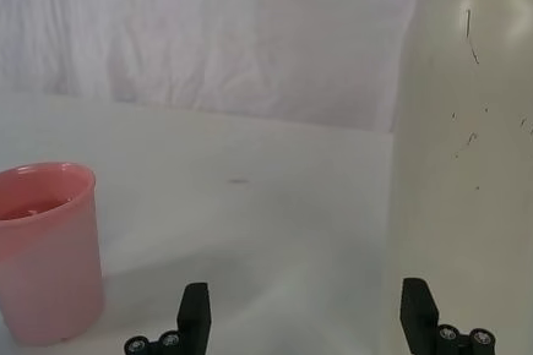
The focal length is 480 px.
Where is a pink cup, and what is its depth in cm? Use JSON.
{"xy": [32, 251], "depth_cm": 23.3}
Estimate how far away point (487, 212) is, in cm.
17.8
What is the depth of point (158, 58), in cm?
69.2
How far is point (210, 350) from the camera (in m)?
0.256
